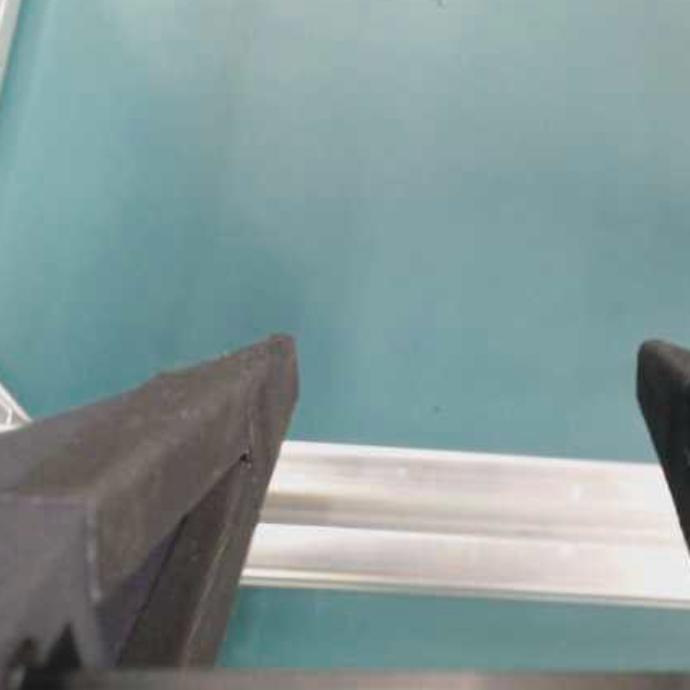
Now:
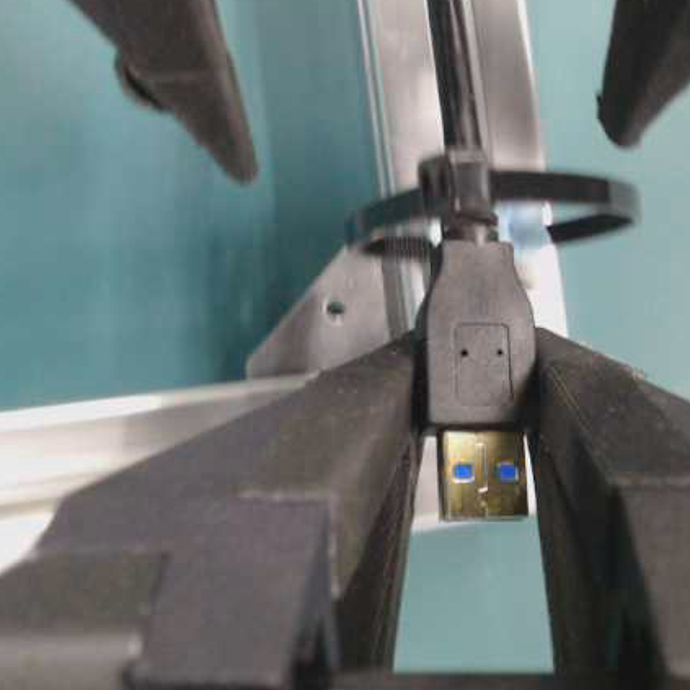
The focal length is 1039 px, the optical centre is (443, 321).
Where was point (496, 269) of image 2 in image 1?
out of view
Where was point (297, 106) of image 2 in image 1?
out of view
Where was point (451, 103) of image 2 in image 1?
out of view
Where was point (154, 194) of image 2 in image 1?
out of view
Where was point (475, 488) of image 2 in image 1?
out of view
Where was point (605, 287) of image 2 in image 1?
out of view
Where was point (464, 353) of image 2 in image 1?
out of view
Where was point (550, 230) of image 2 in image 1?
out of view
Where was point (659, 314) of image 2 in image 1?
out of view
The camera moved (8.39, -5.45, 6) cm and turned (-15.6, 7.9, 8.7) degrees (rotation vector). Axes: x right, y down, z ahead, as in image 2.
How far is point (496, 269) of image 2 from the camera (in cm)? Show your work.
In image 1: out of view, so can't triangulate
Depth ≈ 12.6 cm
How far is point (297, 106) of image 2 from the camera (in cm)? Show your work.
In image 1: out of view, so can't triangulate
Depth ≈ 21.8 cm
